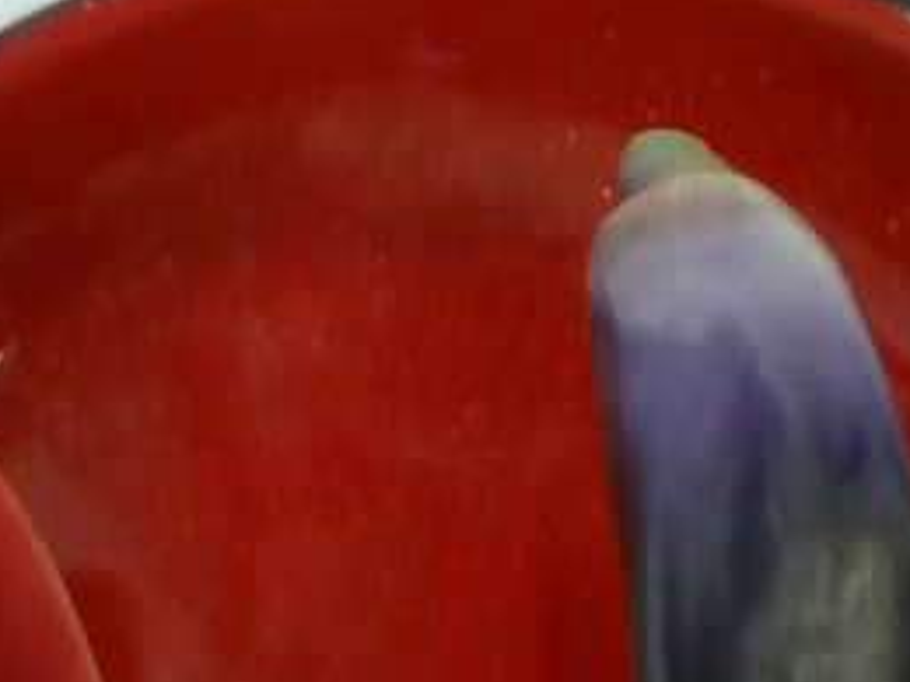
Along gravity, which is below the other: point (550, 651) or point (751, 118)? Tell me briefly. Of point (550, 651) and point (751, 118), point (550, 651) is lower.
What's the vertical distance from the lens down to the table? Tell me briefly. The lens's height over the table is 28.4 cm.
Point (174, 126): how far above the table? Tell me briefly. Relative to the table, the height of point (174, 126) is 2.0 cm.
